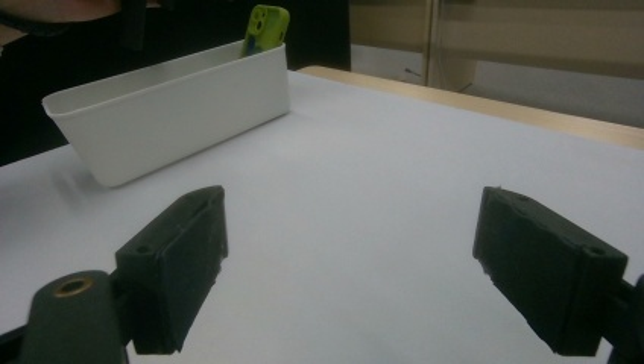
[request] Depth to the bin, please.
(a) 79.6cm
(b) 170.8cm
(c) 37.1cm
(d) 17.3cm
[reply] c
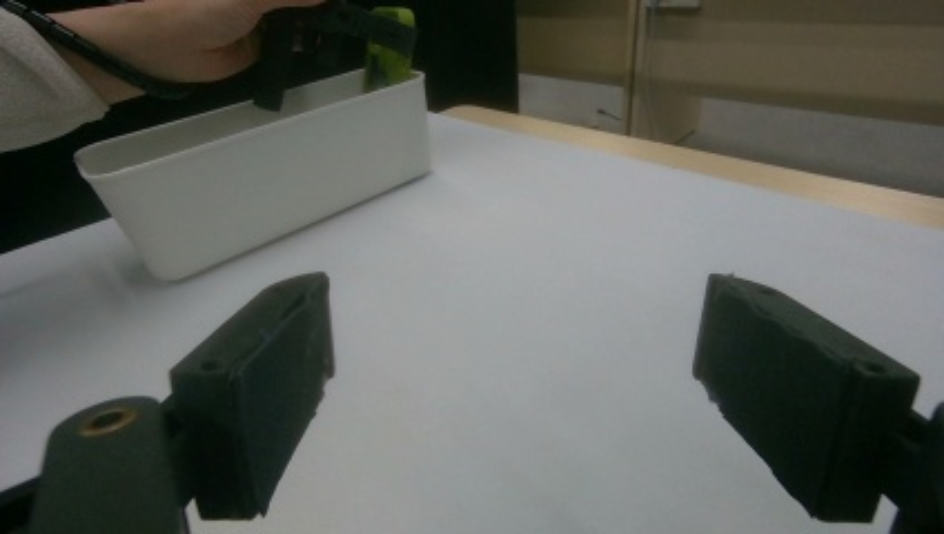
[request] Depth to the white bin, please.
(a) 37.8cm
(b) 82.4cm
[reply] a
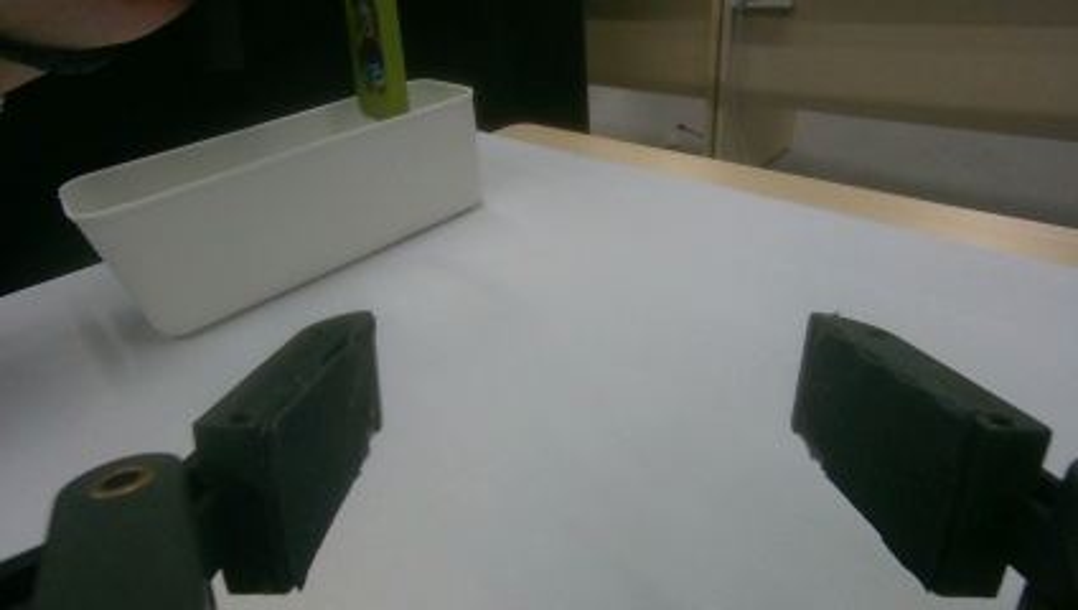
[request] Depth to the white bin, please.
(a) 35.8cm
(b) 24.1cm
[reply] a
